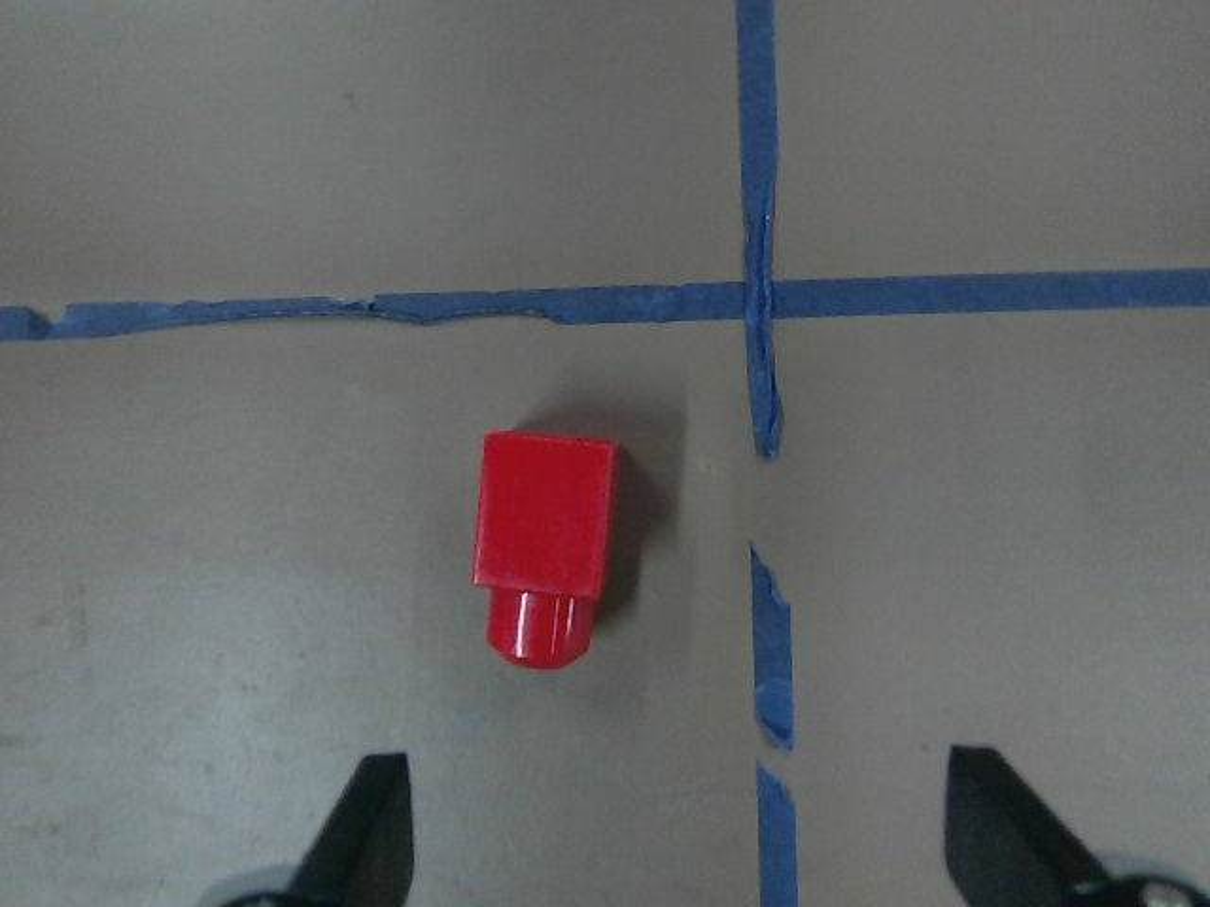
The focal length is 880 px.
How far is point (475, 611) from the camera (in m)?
0.243
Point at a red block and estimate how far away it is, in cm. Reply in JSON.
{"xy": [549, 482], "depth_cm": 20.7}
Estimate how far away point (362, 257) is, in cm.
24.3
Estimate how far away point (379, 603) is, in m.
0.244
